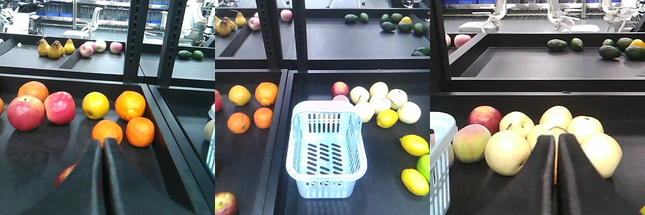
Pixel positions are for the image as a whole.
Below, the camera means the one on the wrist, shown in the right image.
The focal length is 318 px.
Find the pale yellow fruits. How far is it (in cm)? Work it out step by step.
Location: (507, 152)
Edges: (493, 170), (518, 134)
Size in the image = sqrt((518 - 493)^2 + (170 - 134)^2) = 44 px
Real size ≈ 7.8 cm
Distance = focal length * real size / size in the image = 318 * 7.8 / 44 = 56.4 cm
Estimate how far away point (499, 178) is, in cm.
60.2
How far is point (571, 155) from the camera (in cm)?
9.8
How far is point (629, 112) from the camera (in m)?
0.821
